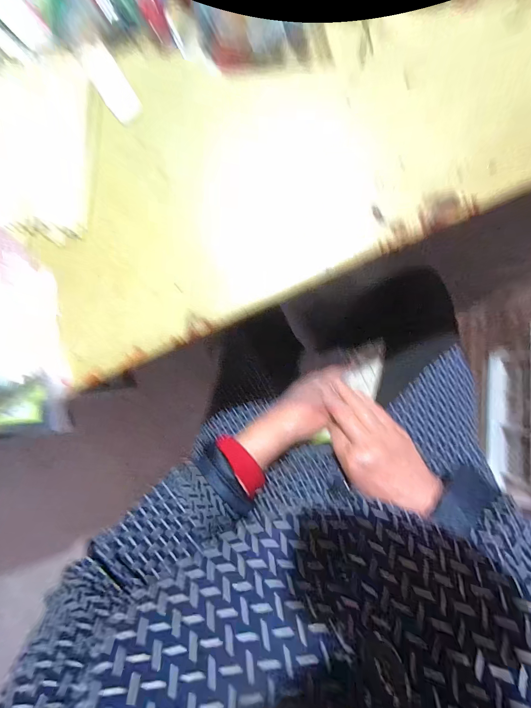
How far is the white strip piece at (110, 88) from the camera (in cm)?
29.3
